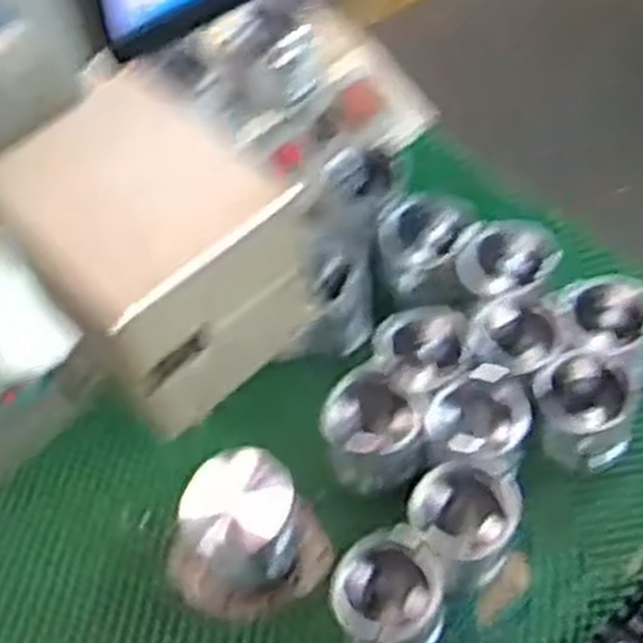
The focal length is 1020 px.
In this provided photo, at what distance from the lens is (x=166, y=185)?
0.458 metres

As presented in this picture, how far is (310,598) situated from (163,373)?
1.208ft

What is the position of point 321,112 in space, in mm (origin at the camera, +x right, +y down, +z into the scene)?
(1, -205, 1048)

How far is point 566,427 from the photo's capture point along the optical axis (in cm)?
80.0

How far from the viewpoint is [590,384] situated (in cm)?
81.7

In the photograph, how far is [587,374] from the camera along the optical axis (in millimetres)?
821

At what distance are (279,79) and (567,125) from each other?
95.1cm

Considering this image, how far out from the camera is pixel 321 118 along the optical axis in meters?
1.048

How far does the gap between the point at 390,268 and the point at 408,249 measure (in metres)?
0.023

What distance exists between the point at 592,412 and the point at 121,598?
39.4 cm

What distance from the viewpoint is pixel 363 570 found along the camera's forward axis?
71.6 centimetres

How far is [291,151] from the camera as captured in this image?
1042mm

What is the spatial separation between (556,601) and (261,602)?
234 mm

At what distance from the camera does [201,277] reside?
45.2 centimetres

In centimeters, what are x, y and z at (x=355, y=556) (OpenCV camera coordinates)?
(2.4, 17.0, 72.3)

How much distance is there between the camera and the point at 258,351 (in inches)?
19.40

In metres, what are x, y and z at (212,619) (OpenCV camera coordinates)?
(-0.083, 0.229, 0.771)
